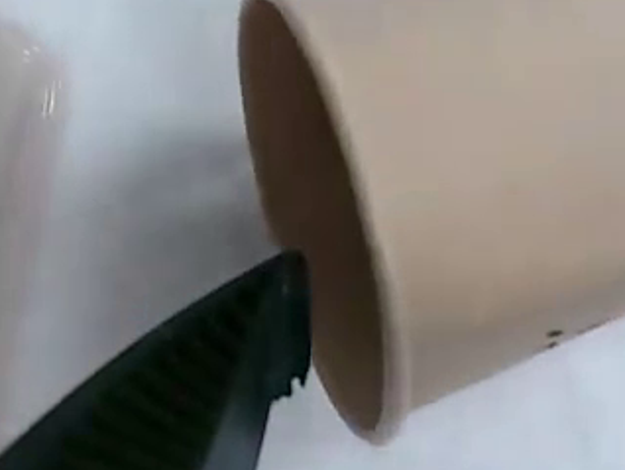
I'd like the distance from the camera to the fallen cup at (x=561, y=162). Answer: 118 millimeters
I'd like the distance from the camera to the surface at (x=327, y=40). Answer: 115 millimeters
I'd like the distance from the camera to the surface at (x=95, y=311). Answer: 181 millimeters
I'd like the distance from the camera to the surface at (x=468, y=370). Answer: 125 millimeters
